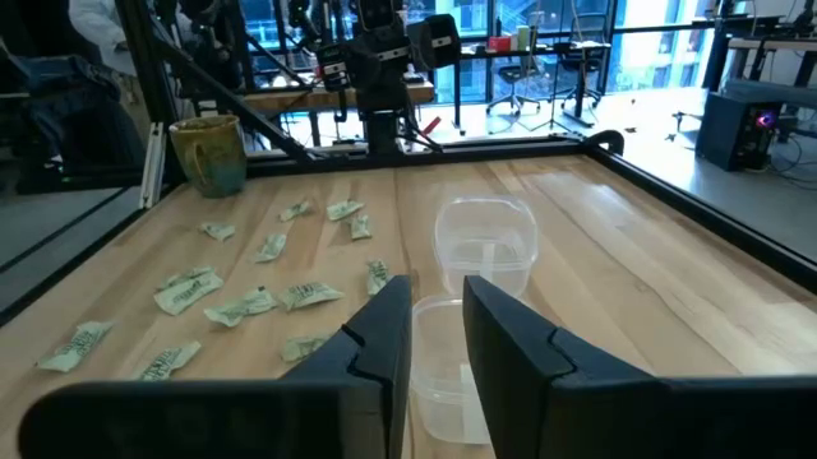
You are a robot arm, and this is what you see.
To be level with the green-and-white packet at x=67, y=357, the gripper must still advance 17.1 cm.
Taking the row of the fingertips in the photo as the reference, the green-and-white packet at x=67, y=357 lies below it.
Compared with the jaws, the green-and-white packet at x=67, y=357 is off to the left.
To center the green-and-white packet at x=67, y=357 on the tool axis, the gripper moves 27.7 cm left and 15.5 cm down.
